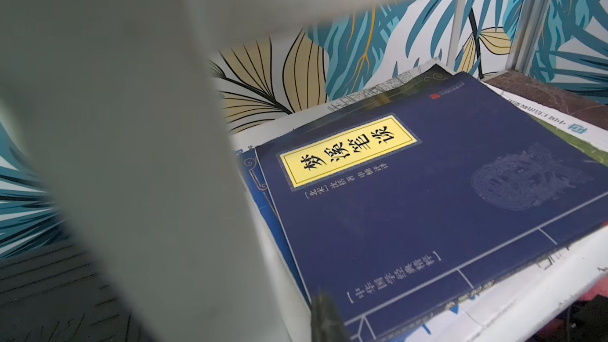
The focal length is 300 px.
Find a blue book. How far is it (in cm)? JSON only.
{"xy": [425, 194], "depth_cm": 17.7}
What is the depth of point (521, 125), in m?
0.209
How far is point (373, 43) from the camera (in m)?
0.531
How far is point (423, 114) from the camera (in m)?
0.232
